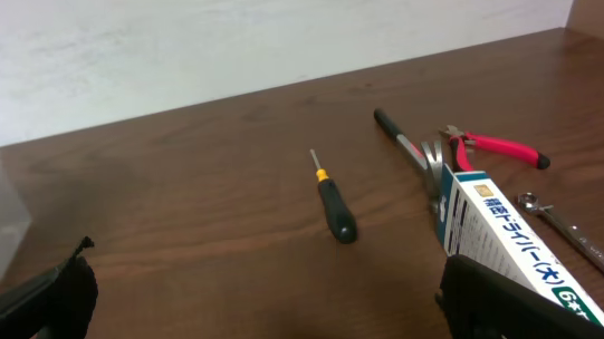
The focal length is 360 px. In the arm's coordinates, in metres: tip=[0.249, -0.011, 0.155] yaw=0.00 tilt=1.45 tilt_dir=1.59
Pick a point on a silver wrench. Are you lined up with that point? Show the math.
Silver wrench: at (569, 231)
Going straight down, the gripper lands: below the image
Offset right in the image ~ 0.203 m
Offset up in the image ~ 0.139 m
Image right, in the arm's axes = (cos(yaw), sin(yaw)) = (cos(0.00), sin(0.00)) = (1.000, 0.000)
Image up, in the arm's axes = (-sin(yaw), cos(yaw)) = (0.000, 1.000)
Move = offset right * image right + offset up * image up = 0.203 * (1.000, 0.000) + 0.139 * (0.000, 1.000) = (0.203, 0.139) m
Goal = tip + move = (0.249, -0.011) + (0.203, 0.139) = (0.452, 0.128) m
Length of the move = sqrt(0.203**2 + 0.139**2) = 0.246 m
Lined up (within 0.02 m)? 0.246 >= 0.02, so no
